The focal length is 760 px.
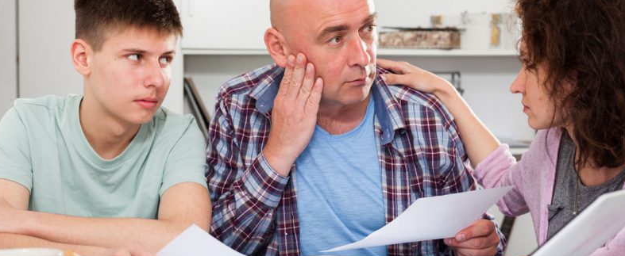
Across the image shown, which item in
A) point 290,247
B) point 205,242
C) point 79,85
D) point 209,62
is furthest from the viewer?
point 209,62

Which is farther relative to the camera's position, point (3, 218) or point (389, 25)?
point (389, 25)

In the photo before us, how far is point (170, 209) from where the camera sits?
4.63 feet

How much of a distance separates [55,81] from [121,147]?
1.52 metres

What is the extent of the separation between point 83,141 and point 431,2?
7.54 ft

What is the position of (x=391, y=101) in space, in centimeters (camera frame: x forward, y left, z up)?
(158, -17, 5)

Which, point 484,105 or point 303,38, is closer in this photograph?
point 303,38

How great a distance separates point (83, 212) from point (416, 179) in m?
0.66

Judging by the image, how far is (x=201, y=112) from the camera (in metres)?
3.21

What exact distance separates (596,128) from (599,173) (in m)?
0.13

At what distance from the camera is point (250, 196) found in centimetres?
145

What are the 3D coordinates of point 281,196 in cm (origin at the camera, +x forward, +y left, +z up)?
(151, 6, -14)

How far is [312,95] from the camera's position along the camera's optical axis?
1479mm

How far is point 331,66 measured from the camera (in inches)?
60.0

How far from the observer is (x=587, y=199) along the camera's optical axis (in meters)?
1.17

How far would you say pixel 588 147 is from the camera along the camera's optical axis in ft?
3.57

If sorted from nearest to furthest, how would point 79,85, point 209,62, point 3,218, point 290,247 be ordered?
point 3,218
point 290,247
point 79,85
point 209,62

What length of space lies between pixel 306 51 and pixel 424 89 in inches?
10.1

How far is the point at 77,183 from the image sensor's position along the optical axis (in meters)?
1.53

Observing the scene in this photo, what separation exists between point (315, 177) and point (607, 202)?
2.98 ft

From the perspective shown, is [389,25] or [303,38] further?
[389,25]

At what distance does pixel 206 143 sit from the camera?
5.69ft

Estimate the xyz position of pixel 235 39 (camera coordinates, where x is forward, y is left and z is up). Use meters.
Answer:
(3.14, 0.32, 0.36)
